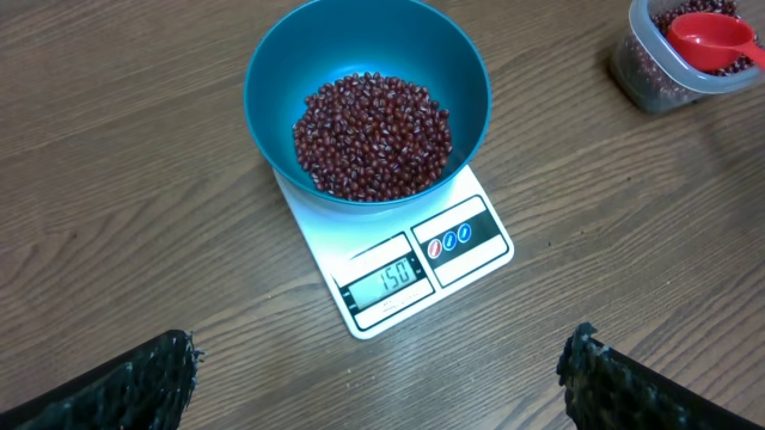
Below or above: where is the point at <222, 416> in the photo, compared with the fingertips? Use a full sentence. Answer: In the photo, the point at <222, 416> is below the fingertips.
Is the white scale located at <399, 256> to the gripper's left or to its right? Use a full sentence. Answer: The white scale located at <399, 256> is positioned to the gripper's right.
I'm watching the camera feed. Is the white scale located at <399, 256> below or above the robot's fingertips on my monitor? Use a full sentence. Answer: The white scale located at <399, 256> appears above the robot's fingertips in the picture.
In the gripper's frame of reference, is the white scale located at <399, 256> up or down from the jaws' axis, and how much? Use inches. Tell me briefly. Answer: Move 3.8 in down.
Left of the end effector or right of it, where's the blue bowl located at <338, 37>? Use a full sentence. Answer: Relative to my fingers, the blue bowl located at <338, 37> is on my left.
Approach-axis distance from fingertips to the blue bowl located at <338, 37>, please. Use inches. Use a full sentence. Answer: Along the gripper's pointing direction, the blue bowl located at <338, 37> lies ahead of the fingertips by 10.8 in.
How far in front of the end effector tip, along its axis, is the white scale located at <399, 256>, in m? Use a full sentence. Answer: Counting only the direction the gripper points, the white scale located at <399, 256> is ahead of the jaw tips by 0.201 m.
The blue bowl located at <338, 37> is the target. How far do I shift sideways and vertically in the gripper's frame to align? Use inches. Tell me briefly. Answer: You'd move 1.4 in left and 2.5 in up.
